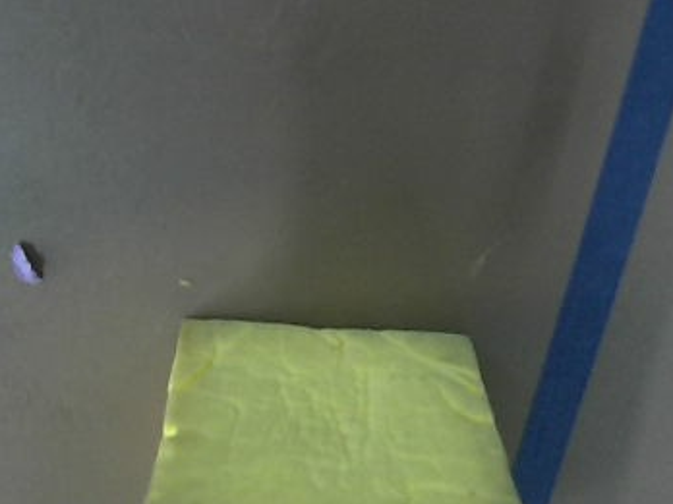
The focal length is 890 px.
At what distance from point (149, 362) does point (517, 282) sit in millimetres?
76

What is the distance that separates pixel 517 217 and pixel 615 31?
3.8cm

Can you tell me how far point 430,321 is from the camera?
18.4 cm

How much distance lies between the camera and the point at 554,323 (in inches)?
7.32

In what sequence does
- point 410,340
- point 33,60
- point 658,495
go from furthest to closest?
1. point 658,495
2. point 410,340
3. point 33,60

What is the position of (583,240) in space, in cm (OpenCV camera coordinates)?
(4.7, -0.2, 17.9)

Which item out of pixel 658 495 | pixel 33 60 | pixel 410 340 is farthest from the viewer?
pixel 658 495

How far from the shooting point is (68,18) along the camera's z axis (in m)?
0.154

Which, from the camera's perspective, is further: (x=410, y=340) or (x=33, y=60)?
(x=410, y=340)

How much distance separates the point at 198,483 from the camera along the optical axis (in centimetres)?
13.5

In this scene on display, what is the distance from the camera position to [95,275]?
0.175 metres

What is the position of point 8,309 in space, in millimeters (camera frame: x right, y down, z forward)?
(-67, 12, 177)

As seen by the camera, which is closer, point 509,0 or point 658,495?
point 509,0

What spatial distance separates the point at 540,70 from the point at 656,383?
0.240ft

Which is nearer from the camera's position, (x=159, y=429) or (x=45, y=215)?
(x=45, y=215)

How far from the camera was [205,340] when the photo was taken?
0.174 metres

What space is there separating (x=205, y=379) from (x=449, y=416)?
44 millimetres

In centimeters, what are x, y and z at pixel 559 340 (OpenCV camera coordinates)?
(4.5, 1.8, 18.8)

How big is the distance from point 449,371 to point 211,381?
4.5 cm

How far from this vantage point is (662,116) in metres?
0.169

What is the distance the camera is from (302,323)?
182 millimetres

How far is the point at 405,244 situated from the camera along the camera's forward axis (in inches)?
6.95
